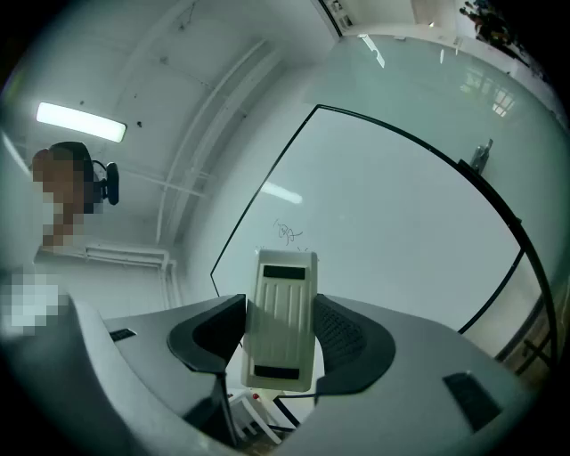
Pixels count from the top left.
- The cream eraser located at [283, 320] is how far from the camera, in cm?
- 8.4cm
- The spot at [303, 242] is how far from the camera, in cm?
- 42.7cm
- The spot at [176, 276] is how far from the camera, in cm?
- 175.8cm
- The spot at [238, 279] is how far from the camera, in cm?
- 62.6cm
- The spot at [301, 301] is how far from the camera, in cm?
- 9.1cm
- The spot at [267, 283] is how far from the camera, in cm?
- 9.5cm
